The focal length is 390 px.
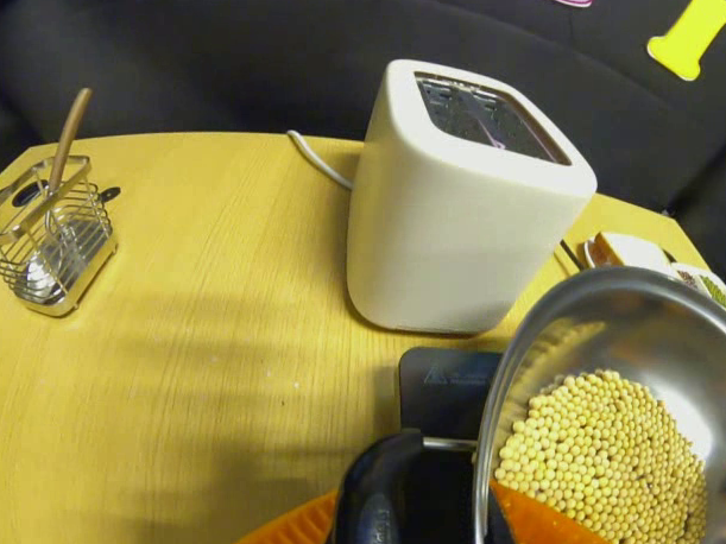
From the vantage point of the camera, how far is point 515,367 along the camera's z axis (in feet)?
0.426

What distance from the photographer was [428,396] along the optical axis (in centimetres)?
19.5

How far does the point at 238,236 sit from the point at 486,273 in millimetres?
227

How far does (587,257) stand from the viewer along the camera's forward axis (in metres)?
0.364

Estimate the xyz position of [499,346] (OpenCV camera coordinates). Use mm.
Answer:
(112, 68, 292)

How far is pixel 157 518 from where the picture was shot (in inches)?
6.22

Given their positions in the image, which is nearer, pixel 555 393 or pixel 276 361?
pixel 555 393

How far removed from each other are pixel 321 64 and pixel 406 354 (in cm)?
50.4

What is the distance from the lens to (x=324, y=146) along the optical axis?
0.479 m

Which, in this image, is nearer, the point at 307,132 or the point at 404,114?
the point at 404,114

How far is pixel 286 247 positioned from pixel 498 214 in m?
0.207

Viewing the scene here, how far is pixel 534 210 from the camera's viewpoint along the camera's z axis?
0.588 feet

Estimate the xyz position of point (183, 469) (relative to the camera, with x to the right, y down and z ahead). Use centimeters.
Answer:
(-11.7, 13.1, 18.7)

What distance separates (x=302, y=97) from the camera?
53.5 cm

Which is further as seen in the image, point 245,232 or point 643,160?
point 643,160

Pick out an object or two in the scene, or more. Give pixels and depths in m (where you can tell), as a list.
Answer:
- light wooden table (136, 383): 0.223 m
- wire utensil holder (46, 233)
- steel pot (682, 404): 0.182 m
- white toaster (463, 197): 0.177 m
- black induction cooktop (444, 388): 0.199 m

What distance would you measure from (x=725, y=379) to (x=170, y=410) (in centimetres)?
39.0

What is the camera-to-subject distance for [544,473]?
0.493 ft
